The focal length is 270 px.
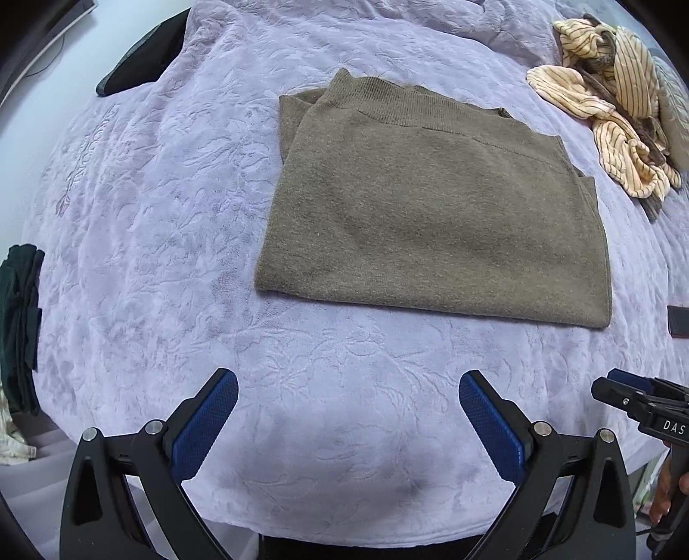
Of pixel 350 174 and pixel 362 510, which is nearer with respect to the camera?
pixel 362 510

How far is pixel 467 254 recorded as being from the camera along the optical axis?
22.6cm

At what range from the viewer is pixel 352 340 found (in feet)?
0.69

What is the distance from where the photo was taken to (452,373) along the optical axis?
20.4 centimetres

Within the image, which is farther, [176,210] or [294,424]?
[176,210]

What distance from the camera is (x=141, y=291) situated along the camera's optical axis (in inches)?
8.38

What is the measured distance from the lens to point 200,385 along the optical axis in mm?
196

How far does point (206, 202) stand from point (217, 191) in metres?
0.02

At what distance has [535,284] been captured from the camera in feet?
0.72

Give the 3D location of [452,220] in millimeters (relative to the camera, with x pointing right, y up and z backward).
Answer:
(100, 67, -229)

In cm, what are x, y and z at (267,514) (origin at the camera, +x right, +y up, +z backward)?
(-6.9, -19.4, -16.5)

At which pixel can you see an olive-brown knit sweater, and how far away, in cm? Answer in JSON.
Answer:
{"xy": [435, 215], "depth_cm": 23.1}

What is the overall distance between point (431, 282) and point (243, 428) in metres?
0.20

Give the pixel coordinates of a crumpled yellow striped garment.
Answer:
(603, 107)

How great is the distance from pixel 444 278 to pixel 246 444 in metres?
0.22

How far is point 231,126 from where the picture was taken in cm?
24.7

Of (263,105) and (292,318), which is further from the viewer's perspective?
(263,105)

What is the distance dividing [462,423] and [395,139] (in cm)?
28.3

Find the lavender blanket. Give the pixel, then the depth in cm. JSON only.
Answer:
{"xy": [150, 258], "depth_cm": 22.0}

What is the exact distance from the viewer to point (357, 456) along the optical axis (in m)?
0.18
